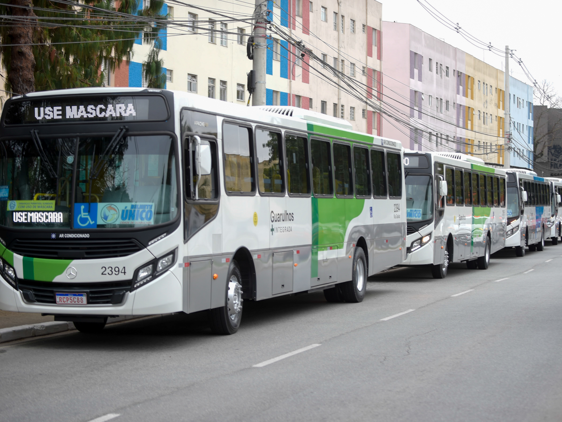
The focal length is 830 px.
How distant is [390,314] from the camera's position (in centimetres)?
1409

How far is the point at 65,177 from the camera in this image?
10.1 meters

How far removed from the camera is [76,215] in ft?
32.6

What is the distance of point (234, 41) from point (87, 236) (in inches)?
1368

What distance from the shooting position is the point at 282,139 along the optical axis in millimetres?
13157

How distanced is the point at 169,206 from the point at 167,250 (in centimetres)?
53

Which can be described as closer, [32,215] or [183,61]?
[32,215]

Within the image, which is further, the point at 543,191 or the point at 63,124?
the point at 543,191

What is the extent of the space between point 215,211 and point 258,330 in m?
2.26

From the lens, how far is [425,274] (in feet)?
79.9

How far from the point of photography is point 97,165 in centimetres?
1001

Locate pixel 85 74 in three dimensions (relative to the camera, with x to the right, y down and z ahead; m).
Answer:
(-4.52, -3.14, 19.16)

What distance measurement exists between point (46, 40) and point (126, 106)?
9167 millimetres

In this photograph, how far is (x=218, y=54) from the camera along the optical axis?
42543mm

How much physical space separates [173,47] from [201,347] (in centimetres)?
3045

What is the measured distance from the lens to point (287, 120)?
13.4 metres

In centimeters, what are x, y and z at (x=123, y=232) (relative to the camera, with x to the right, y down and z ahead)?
(-186, 25, 982)

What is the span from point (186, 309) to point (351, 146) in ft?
22.6

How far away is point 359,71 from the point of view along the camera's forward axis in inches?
2370

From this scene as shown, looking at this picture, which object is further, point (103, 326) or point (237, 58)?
point (237, 58)

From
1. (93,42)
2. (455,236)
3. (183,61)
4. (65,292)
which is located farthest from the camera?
(183,61)

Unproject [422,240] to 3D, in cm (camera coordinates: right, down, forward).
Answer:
(365, 75, 2145)

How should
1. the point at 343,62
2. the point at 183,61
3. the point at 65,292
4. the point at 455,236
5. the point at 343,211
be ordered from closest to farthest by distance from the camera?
the point at 65,292 < the point at 343,211 < the point at 455,236 < the point at 183,61 < the point at 343,62
